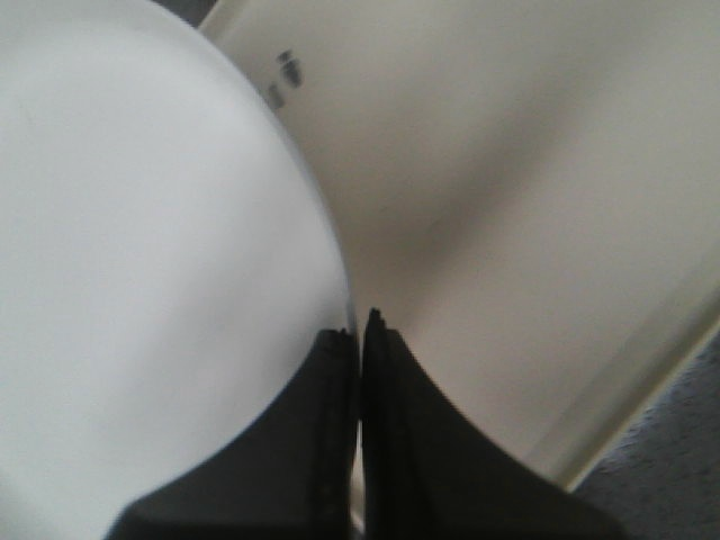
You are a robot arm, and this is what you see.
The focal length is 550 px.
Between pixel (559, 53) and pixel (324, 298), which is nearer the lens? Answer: pixel (324, 298)
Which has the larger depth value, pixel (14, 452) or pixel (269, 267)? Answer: Pixel (14, 452) is more distant.
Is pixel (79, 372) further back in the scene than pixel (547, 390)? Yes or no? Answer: no
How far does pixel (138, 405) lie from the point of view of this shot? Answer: About 6.8 inches from the camera.
